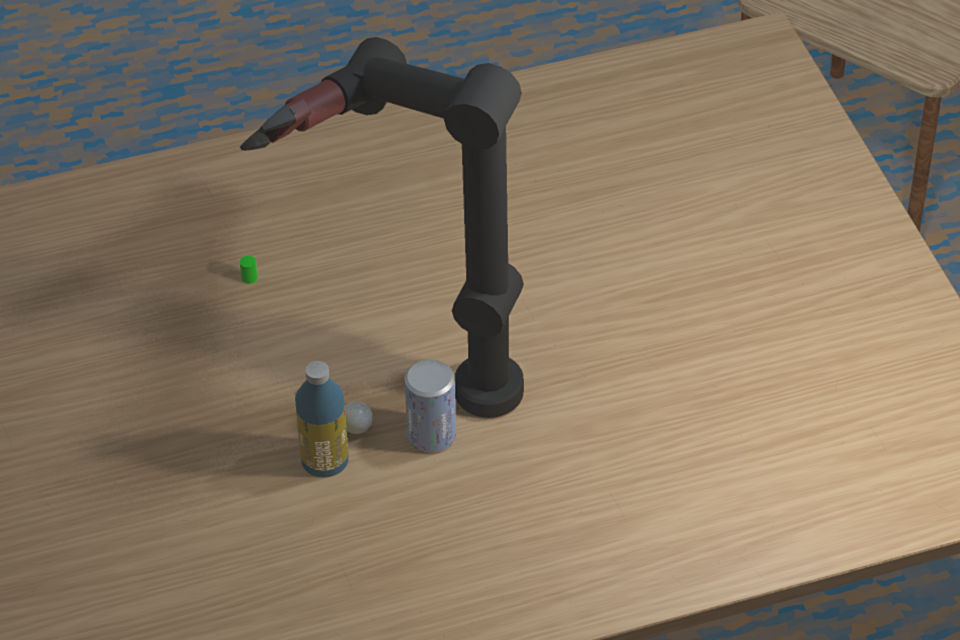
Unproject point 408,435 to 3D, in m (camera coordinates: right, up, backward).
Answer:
(-0.096, -0.155, -3.460)

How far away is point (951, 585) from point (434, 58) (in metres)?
1.60

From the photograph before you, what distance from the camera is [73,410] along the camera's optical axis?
3517mm

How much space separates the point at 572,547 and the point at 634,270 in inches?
20.01

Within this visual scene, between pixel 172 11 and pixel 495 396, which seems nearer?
pixel 495 396

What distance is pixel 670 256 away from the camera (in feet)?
12.14

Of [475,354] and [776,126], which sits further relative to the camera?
[776,126]

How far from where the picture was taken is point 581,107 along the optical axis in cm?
391.8

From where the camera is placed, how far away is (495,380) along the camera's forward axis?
3469 millimetres

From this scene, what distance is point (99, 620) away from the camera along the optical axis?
3277 mm

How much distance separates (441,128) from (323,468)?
0.69 m

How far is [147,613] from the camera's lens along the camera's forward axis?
3.28 meters

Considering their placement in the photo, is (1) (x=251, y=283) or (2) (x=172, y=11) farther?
(2) (x=172, y=11)

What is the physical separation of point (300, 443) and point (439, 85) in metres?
0.53

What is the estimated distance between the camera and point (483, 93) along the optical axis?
3102mm

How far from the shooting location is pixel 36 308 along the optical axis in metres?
3.65

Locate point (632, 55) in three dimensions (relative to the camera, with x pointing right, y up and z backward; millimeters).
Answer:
(237, 411, -3997)
